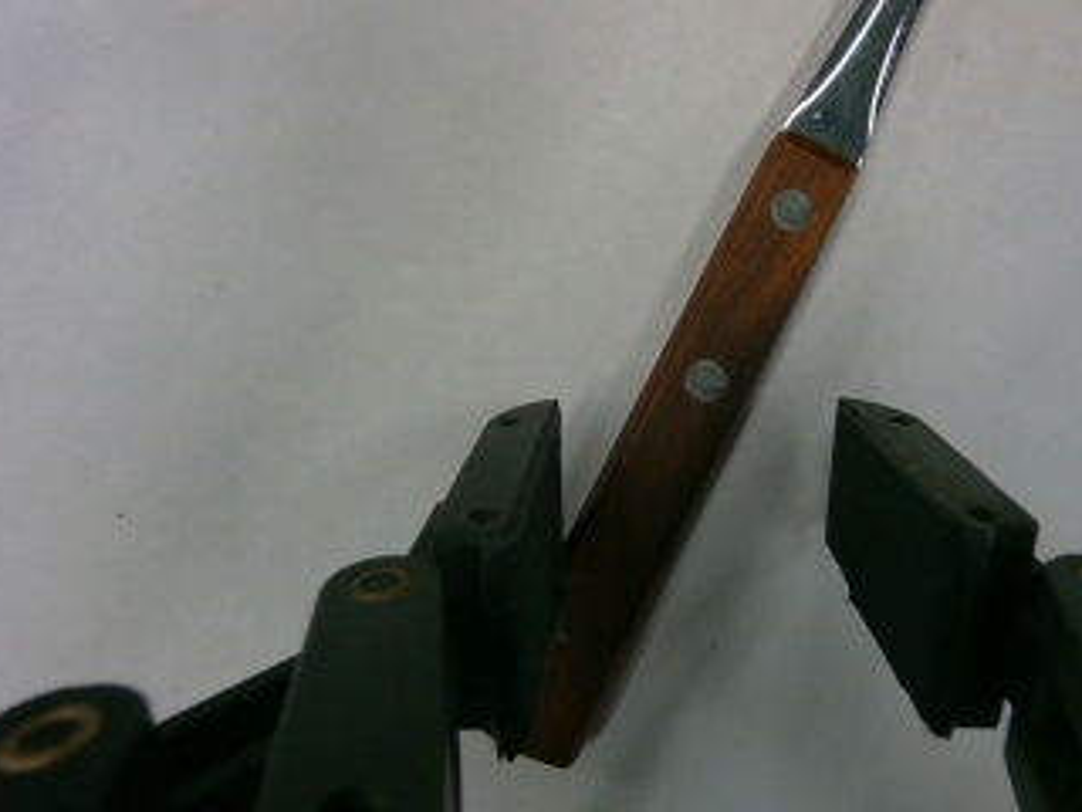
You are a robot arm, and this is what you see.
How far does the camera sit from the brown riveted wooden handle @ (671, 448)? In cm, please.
10.8 centimeters.
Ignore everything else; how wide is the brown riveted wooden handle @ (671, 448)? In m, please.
0.015 meters.
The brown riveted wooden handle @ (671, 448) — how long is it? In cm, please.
9.6 centimeters.
